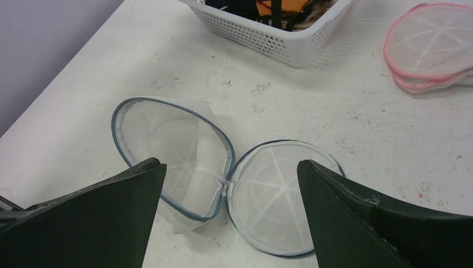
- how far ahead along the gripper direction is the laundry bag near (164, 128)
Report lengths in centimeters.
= 17.2
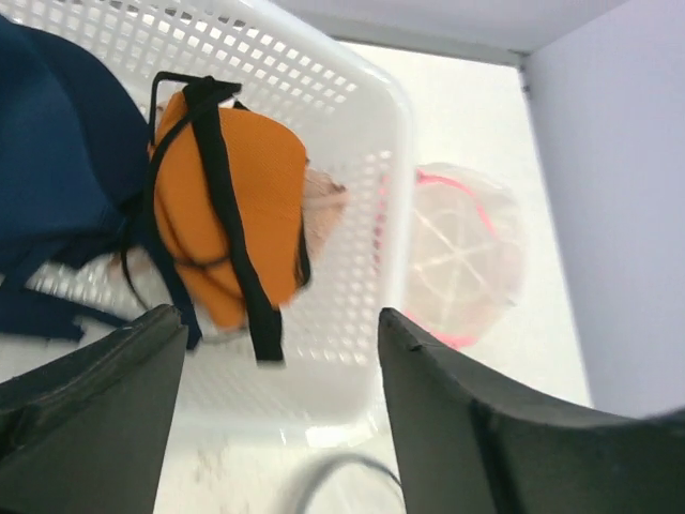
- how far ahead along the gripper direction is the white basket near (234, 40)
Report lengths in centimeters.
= 23.7
